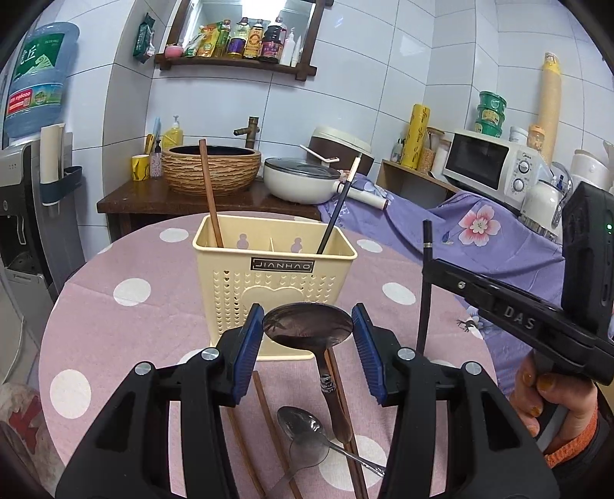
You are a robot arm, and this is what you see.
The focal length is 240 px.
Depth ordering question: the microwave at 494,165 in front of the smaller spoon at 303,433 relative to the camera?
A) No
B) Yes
A
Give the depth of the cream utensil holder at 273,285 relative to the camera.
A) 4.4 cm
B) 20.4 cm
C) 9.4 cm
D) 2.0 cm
B
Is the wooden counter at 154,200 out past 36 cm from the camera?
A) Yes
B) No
A
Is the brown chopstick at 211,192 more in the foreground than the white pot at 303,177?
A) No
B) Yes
B
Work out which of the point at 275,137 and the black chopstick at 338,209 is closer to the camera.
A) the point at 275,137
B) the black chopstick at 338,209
B
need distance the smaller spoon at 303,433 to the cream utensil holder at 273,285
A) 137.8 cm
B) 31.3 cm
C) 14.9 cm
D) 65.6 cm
C
